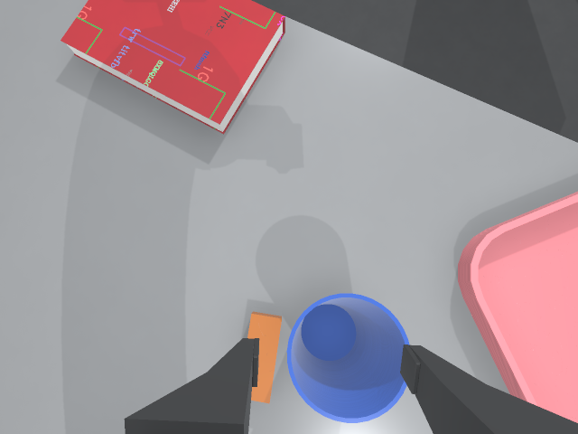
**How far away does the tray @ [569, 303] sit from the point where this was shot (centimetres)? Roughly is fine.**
37 cm.

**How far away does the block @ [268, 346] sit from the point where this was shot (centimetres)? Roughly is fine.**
34 cm.

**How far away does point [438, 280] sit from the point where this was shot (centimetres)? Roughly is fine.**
38 cm.

